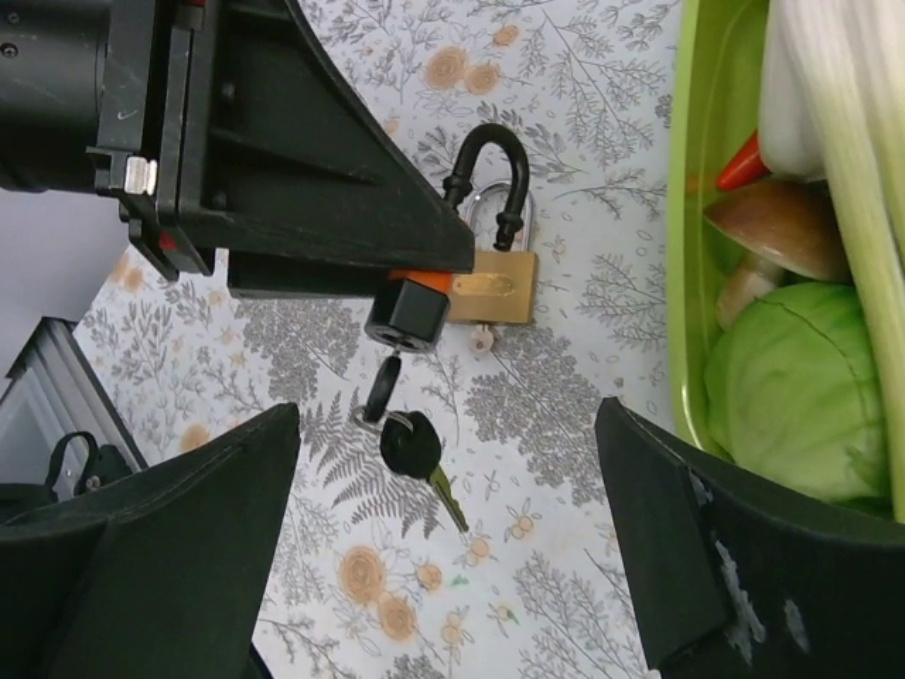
how far left or right do the fingers have to go to be in line with the padlock at (495, 293)
Answer:
Right: 3 centimeters.
What is the remaining forward travel for the fingers to reach the padlock at (495, 293)?
Answer:
Roughly 19 centimeters.
Is the fingertip distance to the key at (410, 451) shorter than 2 centimeters?
Answer:
Nope.
